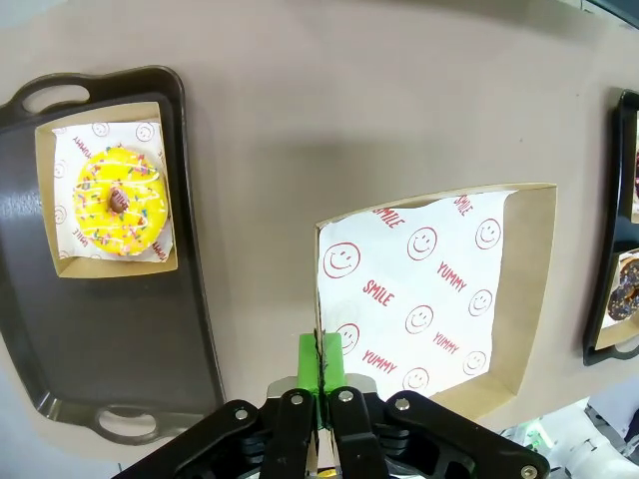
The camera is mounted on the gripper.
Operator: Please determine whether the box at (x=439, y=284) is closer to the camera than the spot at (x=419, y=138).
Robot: Yes
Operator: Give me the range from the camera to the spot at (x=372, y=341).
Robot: The spot at (x=372, y=341) sits about 16.3 centimeters away.
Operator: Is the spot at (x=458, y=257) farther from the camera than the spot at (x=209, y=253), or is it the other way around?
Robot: I'd go with the spot at (x=209, y=253).
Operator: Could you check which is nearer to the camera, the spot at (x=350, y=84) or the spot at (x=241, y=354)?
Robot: The spot at (x=350, y=84), I think.
